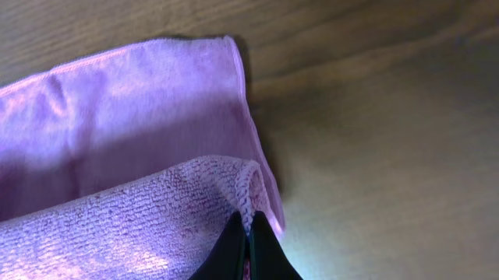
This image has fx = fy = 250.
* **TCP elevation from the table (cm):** 8.5
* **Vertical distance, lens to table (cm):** 18.0
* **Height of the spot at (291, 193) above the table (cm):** 0.0
